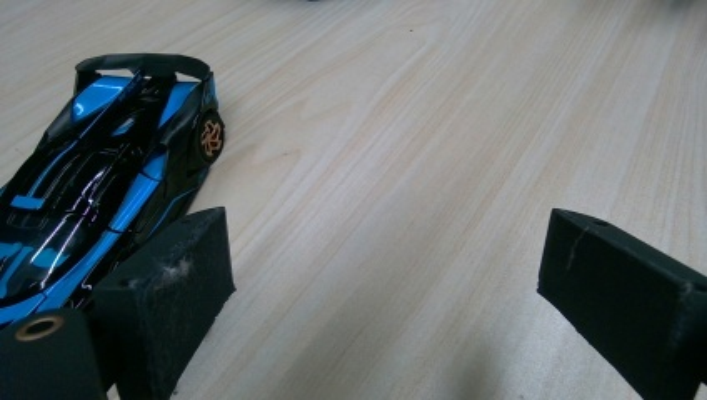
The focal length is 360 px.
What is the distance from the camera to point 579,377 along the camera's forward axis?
0.371ft

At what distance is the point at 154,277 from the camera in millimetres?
62

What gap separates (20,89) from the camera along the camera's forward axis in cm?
21.6

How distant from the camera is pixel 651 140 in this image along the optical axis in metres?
0.17

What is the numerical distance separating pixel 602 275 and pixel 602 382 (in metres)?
0.06

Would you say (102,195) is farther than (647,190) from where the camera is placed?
No

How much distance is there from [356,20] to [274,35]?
0.06m

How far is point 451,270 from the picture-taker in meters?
0.14

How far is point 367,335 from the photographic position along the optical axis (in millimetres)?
124

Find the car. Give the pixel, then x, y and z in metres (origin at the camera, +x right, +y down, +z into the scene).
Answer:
(107,185), at (-0.090, -0.005, 0.131)

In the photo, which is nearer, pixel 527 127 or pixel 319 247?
pixel 319 247

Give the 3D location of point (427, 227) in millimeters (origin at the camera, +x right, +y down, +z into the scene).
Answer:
(30, 11, 147)

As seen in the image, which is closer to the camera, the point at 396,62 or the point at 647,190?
the point at 647,190

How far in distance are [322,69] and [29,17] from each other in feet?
0.77

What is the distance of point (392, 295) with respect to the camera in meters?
0.13

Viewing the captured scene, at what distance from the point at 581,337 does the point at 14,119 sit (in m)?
0.29

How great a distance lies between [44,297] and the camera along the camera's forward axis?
11.4 centimetres

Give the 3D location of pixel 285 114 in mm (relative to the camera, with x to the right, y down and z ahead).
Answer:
(-36, -45, 191)
